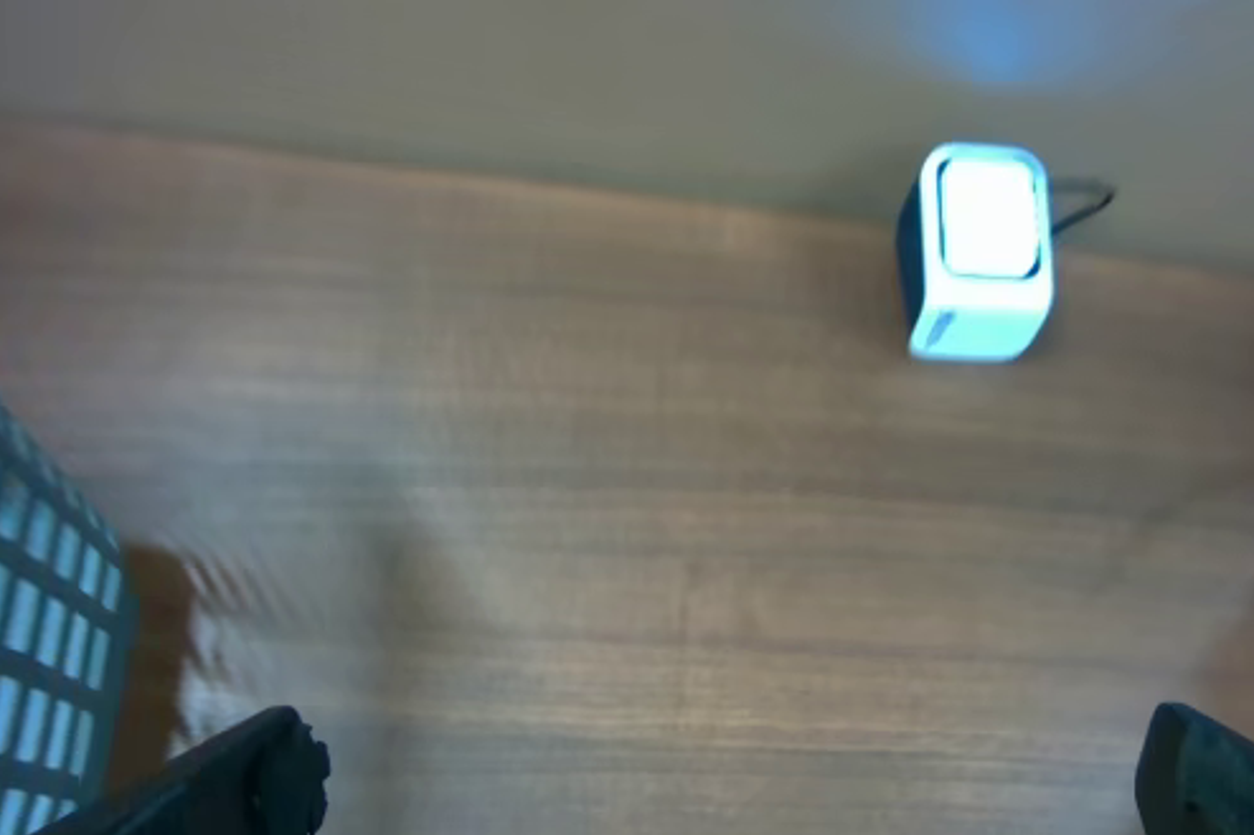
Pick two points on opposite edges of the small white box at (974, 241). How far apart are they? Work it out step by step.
True span ≈ 14.1 cm
Edge pixels: (974, 145), (974, 359)
Span in the image = 359 - 145 = 214 px
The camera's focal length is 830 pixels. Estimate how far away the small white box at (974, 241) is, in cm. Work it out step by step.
Distance from the camera = focal length * true span / span in the image = 830 * 14.1 / 214 = 54.7 cm
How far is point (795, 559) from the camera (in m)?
0.494
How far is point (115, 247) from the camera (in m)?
0.523
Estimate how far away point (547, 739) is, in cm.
42.7
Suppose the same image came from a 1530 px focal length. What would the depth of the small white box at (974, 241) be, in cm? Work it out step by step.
Distance from the camera = focal length * true span / span in the image = 1530 * 14.1 / 214 = 100.8 cm
